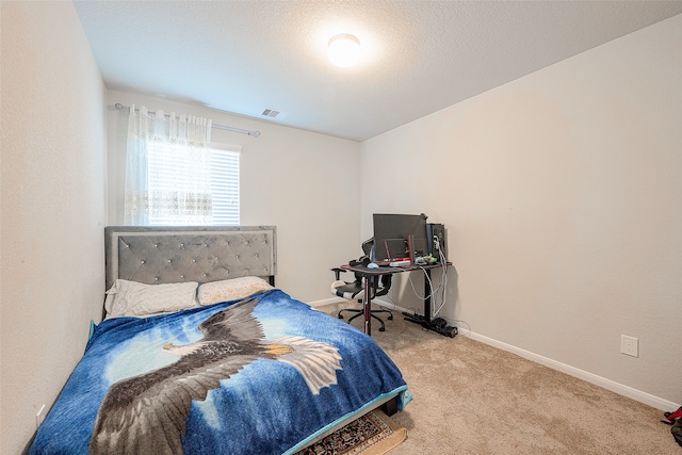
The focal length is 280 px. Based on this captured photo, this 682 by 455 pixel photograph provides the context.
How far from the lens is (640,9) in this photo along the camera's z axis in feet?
5.61

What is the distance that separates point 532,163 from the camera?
2.48 meters

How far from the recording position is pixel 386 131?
13.1 ft

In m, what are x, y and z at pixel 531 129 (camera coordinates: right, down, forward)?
(1.72, -0.88, 2.48)

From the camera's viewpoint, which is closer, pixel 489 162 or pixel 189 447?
pixel 189 447

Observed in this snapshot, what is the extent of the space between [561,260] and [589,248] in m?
0.22

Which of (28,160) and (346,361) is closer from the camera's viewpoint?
(28,160)

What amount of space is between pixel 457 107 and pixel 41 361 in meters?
3.70

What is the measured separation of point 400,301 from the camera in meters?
3.87

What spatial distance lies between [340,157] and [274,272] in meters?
2.01

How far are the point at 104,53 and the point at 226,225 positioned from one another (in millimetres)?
1800

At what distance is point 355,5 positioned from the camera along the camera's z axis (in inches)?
65.8

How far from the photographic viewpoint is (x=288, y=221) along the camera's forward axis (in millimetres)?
3781

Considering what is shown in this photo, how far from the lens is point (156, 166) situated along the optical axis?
2.84 metres

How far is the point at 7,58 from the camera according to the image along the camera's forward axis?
37.2 inches

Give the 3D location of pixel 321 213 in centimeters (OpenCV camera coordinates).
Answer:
(-29, -21, 409)

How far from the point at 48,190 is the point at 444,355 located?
2982mm

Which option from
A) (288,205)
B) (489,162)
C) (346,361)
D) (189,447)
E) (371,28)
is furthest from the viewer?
(288,205)

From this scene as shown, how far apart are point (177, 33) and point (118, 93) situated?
1.35 metres

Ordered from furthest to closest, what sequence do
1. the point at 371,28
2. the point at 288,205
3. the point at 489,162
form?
the point at 288,205
the point at 489,162
the point at 371,28

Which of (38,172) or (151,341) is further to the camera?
(151,341)

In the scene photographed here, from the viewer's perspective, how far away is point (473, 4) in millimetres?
1679

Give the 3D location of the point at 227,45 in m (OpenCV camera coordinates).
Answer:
(-0.84, -1.35, 2.04)
